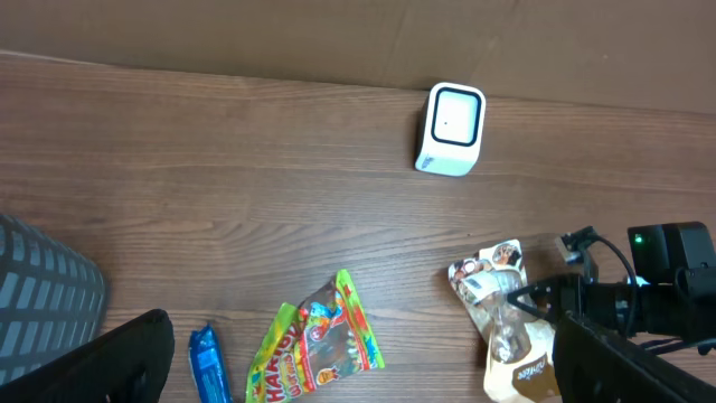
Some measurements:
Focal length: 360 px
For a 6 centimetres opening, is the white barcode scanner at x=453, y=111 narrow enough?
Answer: No.
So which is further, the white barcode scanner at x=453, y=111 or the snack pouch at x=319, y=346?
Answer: The white barcode scanner.
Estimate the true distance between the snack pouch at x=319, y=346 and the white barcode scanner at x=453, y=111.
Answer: About 38.3 centimetres.
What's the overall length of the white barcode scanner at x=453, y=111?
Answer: About 13.8 centimetres.
